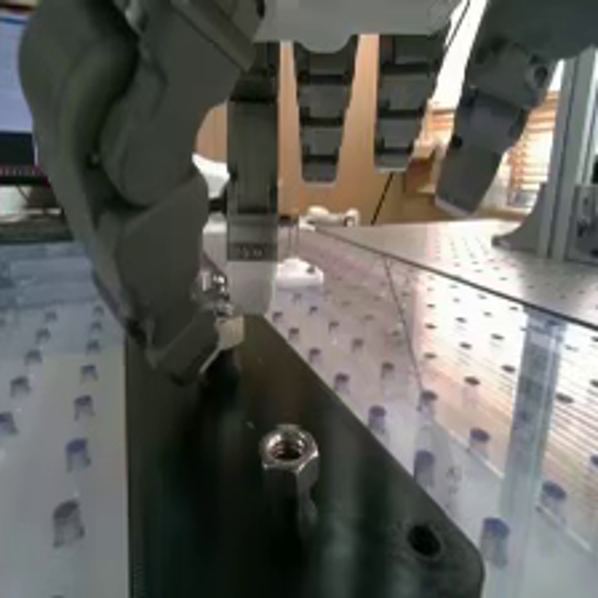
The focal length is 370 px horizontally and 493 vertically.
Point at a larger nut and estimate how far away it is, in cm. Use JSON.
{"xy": [281, 460], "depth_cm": 7.9}
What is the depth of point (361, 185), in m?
3.193
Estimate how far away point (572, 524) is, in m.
0.094
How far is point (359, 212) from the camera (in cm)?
322.5
